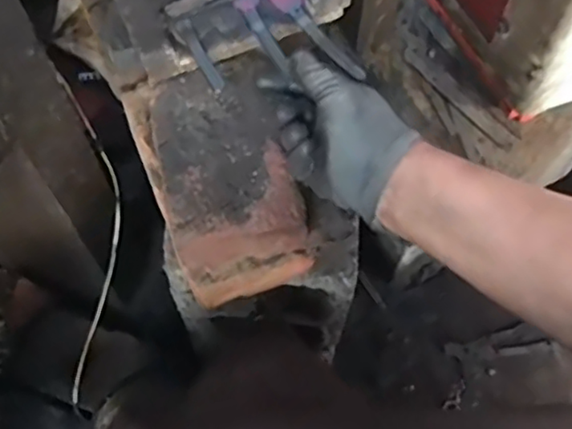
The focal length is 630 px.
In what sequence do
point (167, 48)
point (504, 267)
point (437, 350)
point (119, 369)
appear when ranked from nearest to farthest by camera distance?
point (504, 267) → point (167, 48) → point (119, 369) → point (437, 350)

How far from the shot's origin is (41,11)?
1.219 meters

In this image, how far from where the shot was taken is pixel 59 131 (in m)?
0.611

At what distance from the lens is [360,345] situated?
93.7cm

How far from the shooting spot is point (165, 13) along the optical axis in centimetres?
50.7

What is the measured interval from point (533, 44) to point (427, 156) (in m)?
0.213

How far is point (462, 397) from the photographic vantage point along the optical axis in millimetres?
920

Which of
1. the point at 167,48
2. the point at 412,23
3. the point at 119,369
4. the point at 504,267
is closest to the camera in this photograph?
the point at 504,267

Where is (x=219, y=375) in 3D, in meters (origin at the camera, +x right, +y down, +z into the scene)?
(-0.056, 0.134, 0.528)

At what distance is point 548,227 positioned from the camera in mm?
382

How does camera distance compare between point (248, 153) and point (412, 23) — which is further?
point (412, 23)

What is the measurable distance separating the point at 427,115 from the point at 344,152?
0.891ft

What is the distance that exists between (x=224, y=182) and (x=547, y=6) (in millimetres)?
297

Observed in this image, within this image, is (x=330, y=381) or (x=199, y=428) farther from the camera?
(x=330, y=381)

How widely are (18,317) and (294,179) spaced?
2.059 feet

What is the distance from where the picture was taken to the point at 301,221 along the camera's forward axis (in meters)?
0.508

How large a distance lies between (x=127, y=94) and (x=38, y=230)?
237mm

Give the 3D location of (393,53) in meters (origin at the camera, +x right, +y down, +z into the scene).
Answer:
(0.118, -0.179, 0.711)

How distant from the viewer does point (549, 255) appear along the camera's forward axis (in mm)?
383

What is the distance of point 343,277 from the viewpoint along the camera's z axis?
1.945 ft

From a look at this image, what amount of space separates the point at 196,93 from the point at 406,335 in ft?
1.805

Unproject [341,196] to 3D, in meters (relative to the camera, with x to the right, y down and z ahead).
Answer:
(0.039, -0.013, 0.466)
